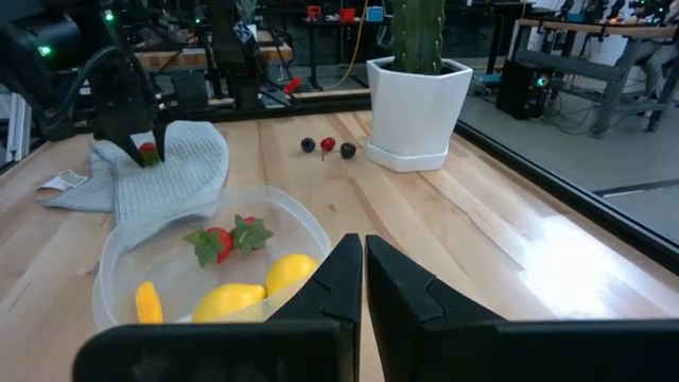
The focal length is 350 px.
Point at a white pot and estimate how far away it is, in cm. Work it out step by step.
Location: (418, 100)
Edges: (418, 170), (419, 75)
Apparent size = √((419 − 418)² + (170 − 75)²) = 95 px
Physical size ≈ 12.6 cm
Distance = focal length × physical size ÷ apparent size = 350 × 12.6 ÷ 95 = 46.4 cm
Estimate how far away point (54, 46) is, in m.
0.316
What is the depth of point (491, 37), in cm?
397.8
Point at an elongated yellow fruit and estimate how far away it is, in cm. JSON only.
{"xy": [150, 309], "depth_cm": 25.1}
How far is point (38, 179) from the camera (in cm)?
46.5
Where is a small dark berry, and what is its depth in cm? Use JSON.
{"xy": [308, 142], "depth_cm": 53.8}
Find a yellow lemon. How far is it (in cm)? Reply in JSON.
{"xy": [231, 297], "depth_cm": 22.0}
